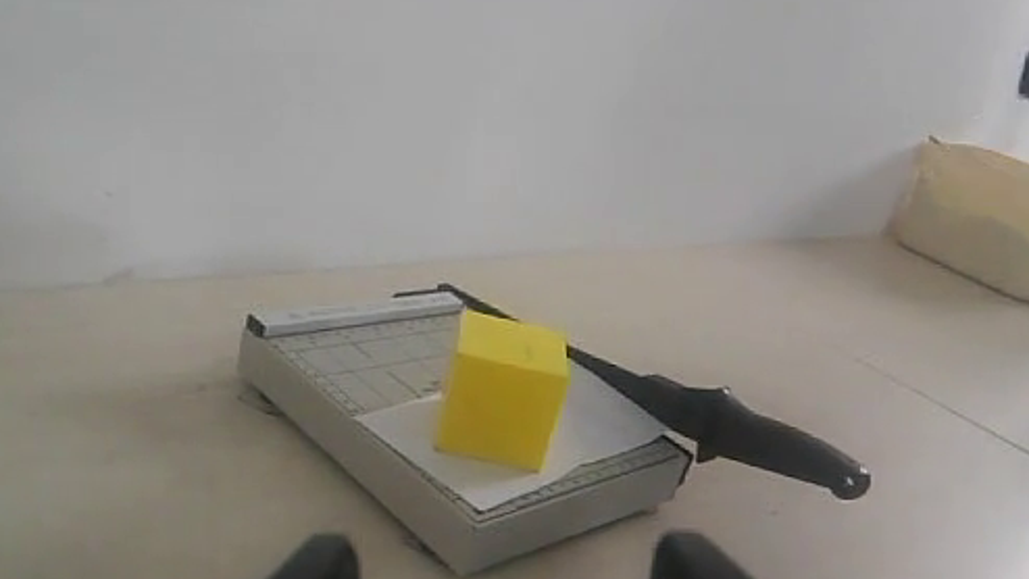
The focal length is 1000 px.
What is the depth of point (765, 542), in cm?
61.3
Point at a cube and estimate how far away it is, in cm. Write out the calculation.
Pixel: (503, 392)
Edge pixels: (488, 462), (522, 322)
Span in pixels = sqrt((522 - 488)^2 + (462 - 322)^2) = 144 px
True span: about 8.0 cm
Depth = focal length * true span / span in pixels = 1000 * 8.0 / 144 = 55.6 cm
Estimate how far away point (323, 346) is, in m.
0.616
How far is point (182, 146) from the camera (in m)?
0.686
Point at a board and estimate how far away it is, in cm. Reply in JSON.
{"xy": [350, 353], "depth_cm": 61.6}
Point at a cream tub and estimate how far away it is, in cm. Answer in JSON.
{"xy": [1007, 217], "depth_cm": 129.5}
